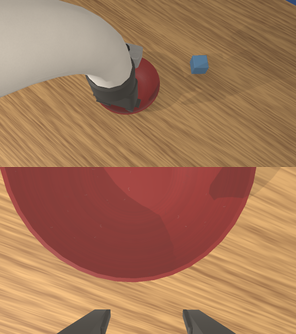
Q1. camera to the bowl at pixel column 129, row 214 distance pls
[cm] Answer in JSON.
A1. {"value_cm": 18.0}

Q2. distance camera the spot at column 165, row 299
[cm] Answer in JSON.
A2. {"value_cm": 20.8}

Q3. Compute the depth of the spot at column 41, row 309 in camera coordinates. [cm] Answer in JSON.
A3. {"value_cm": 21.0}

